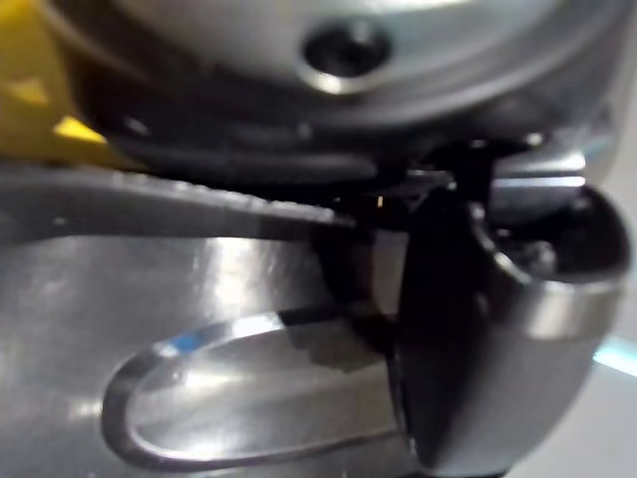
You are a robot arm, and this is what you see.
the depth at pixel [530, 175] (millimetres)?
48 mm
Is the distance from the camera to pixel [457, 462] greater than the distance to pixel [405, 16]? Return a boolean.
true
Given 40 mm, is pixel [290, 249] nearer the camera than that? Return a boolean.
false
